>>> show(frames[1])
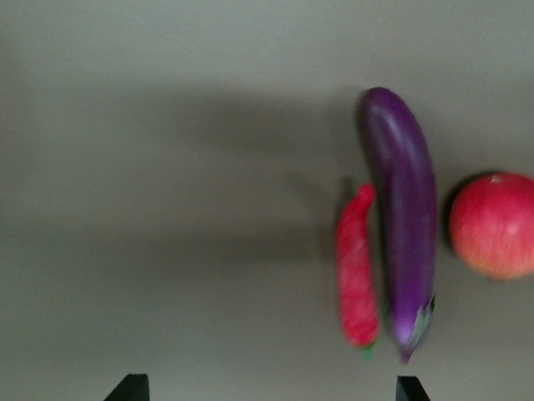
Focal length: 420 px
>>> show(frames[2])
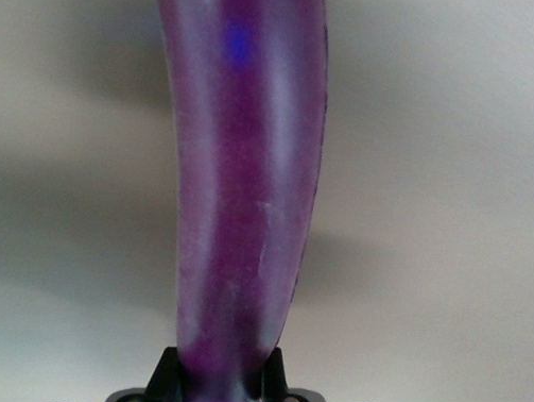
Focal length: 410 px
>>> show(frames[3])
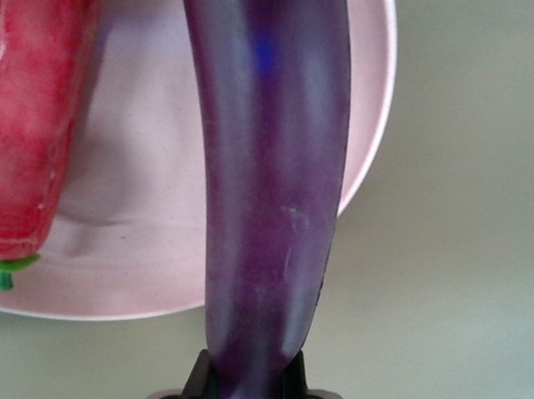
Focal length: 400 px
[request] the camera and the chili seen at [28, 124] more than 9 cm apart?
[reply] yes
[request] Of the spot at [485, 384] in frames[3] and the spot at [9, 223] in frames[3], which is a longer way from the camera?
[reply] Probably the spot at [485, 384] in frames[3].
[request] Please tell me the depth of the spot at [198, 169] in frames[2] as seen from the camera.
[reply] About 10.2 cm.
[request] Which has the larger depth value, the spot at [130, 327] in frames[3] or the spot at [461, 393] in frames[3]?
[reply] The spot at [461, 393] in frames[3] is further away.
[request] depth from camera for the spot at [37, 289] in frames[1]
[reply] 33.3 cm or so.
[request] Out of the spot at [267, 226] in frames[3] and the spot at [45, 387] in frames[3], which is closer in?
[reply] I'd say the spot at [267, 226] in frames[3].
